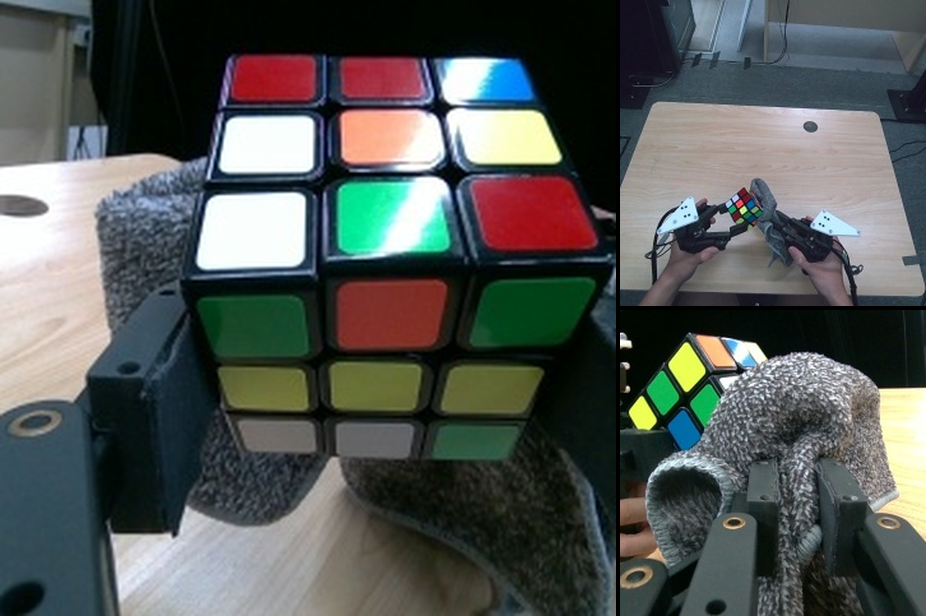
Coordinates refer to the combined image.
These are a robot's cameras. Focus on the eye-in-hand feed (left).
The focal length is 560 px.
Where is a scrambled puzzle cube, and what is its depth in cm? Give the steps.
Location: (386, 245)
Edges: (186, 253), (612, 260)
Span in pixels = √((612 - 186)² + (260 - 253)²) = 426 px
True span ≈ 6.1 cm
Distance from the camera = focal length × true span / span in pixels = 560 × 6.1 / 426 = 8.0 cm
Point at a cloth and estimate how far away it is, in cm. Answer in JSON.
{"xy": [147, 245], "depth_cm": 16.2}
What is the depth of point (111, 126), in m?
1.51
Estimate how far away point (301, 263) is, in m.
0.08
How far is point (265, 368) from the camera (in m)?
0.10
